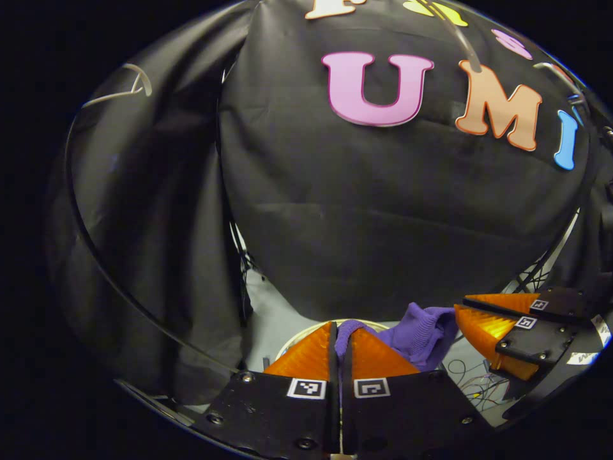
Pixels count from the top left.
true distance point 376,210 to point 318,241: 0.211 m
point 318,241 camera depth: 0.640 m
point 419,147 camera depth: 0.423 m
depth of point 376,210: 0.546 m
